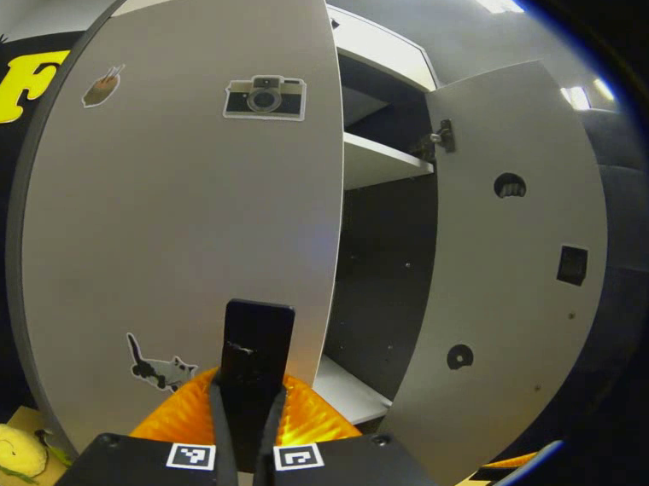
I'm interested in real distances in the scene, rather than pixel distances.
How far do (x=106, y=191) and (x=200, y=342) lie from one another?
4.64 inches

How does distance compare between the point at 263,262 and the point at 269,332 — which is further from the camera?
the point at 263,262

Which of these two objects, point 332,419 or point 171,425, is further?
point 332,419

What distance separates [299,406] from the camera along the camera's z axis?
9.3 cm

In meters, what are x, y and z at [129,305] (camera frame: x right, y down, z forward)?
(-0.111, 0.043, 0.125)

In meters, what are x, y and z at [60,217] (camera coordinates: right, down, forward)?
(-0.146, -0.019, 0.100)

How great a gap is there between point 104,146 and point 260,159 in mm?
93

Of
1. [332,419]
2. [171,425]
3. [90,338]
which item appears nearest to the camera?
[171,425]

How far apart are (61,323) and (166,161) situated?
0.137m

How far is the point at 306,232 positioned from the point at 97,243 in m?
0.119

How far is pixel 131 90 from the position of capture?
112mm

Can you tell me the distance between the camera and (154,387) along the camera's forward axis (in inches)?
5.21

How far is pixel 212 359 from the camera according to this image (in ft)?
0.487

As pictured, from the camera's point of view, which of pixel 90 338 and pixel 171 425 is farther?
pixel 90 338

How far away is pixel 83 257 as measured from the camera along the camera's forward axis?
10.8 centimetres

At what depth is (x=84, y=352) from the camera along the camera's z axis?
0.364ft

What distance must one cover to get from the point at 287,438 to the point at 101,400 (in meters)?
0.154

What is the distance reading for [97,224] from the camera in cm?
11.0

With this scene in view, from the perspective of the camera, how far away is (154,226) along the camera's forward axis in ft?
0.406

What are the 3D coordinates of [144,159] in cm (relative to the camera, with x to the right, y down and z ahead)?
(-9.4, -5.5, 11.9)

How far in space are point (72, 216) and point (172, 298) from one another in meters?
0.083

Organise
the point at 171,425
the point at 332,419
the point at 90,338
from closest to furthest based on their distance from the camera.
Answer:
the point at 171,425, the point at 332,419, the point at 90,338

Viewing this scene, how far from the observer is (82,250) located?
0.354 feet
